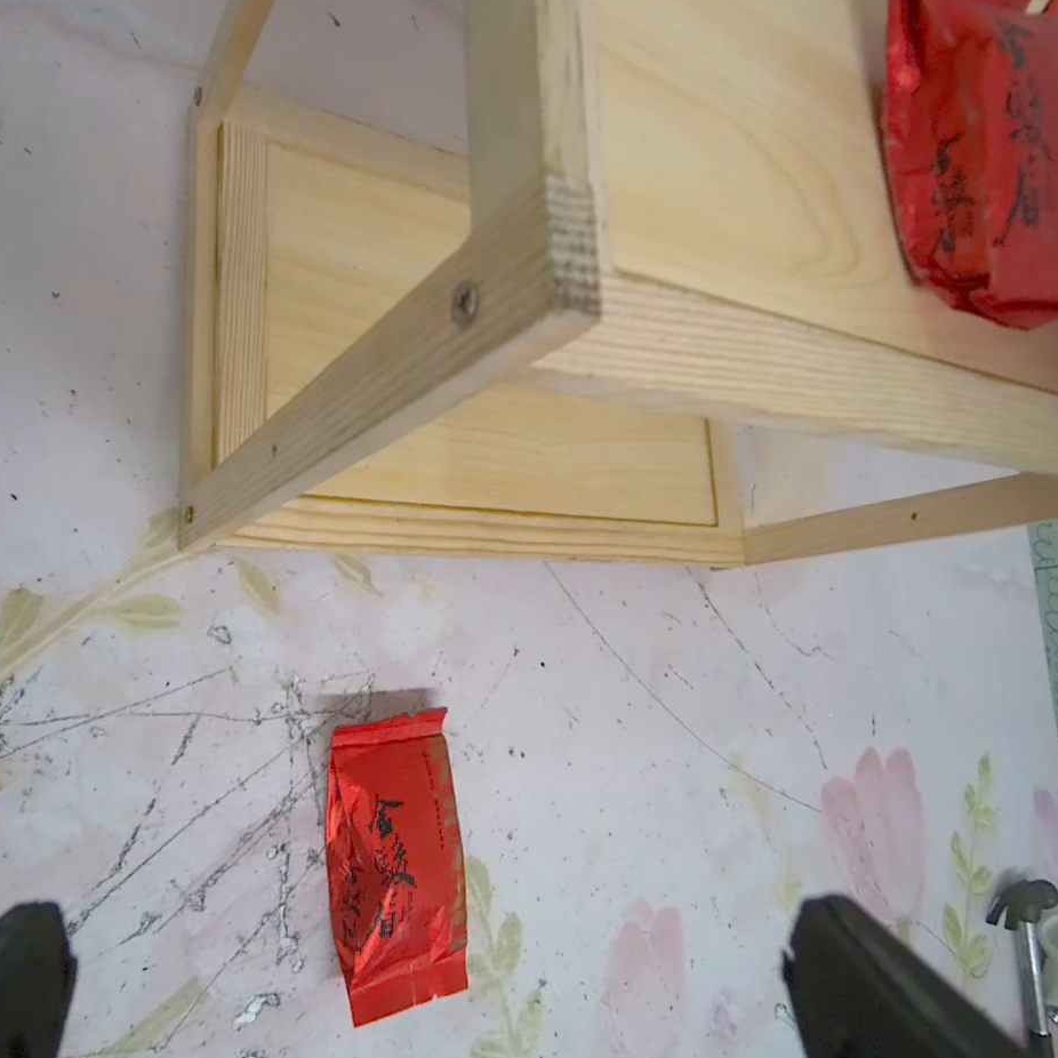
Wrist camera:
- From where this photo was taken, how far away is the red foil sachet @ [394, 815] (cm)?
- 30.2 centimetres
- How much is the width of the red foil sachet @ [394, 815] (cm)?
- 5.4 centimetres
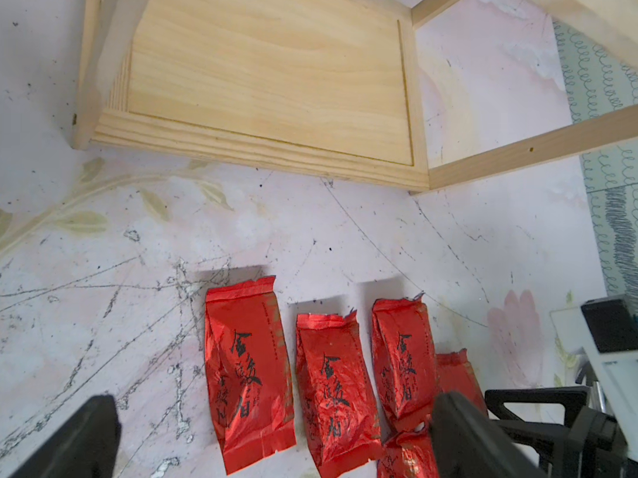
- From where this photo was taken, how far away is the red foil sachet @ [405, 367] (cm)?
- 31.3 centimetres
- How much is the width of the red tea bag @ [245, 345] (cm)?
- 5.3 centimetres
